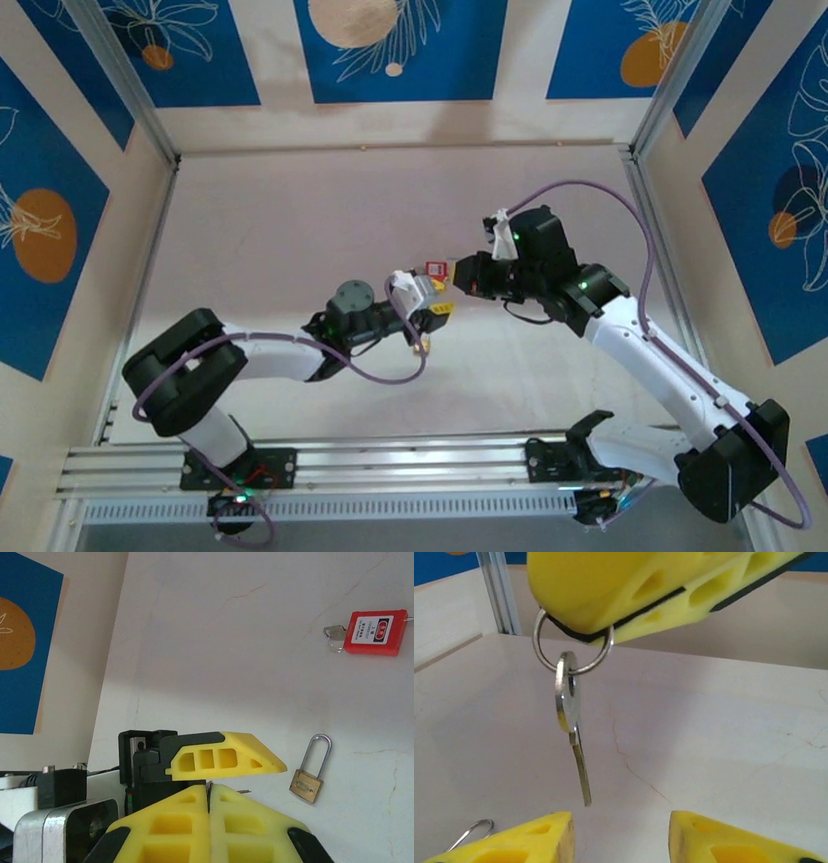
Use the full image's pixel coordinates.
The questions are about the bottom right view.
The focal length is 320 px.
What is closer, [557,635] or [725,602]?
[725,602]

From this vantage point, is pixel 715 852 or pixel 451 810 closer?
pixel 715 852

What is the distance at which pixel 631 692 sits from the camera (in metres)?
0.467

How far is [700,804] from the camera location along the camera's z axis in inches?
11.62

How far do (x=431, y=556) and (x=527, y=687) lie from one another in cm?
32.8

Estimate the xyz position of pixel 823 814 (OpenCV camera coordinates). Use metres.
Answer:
(0.175, 0.093, 0.279)

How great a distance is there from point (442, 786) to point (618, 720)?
0.692 ft

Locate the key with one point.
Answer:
(572, 716)

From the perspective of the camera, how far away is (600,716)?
0.421 m

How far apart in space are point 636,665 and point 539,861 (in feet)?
1.591

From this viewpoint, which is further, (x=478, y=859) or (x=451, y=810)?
(x=451, y=810)

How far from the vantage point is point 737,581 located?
0.221 feet

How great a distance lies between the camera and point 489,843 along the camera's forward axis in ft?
0.237

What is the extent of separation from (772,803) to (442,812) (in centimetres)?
30.7

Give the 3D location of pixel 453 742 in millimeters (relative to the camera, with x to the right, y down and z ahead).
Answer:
(-205, 43, 390)

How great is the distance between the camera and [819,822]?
0.273 m

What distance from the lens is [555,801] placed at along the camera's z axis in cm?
30.7

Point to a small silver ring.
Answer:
[538, 647]

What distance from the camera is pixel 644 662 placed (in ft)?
1.787

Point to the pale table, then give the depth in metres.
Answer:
[747, 733], 0.377 metres
